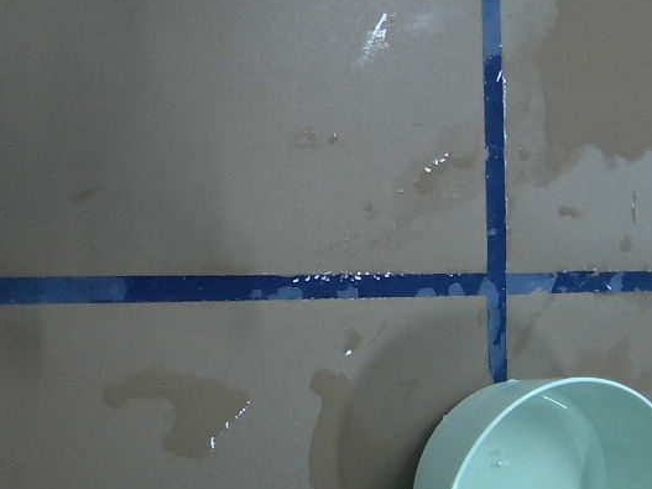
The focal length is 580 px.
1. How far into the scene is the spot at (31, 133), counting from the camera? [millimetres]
203 millimetres.
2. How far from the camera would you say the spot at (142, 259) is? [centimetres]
21.4 centimetres.
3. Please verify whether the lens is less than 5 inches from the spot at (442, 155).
No.
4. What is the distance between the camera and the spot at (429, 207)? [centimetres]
25.2 centimetres.
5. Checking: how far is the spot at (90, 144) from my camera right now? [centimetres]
20.9 centimetres.
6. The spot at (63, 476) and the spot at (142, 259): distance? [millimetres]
82 millimetres.
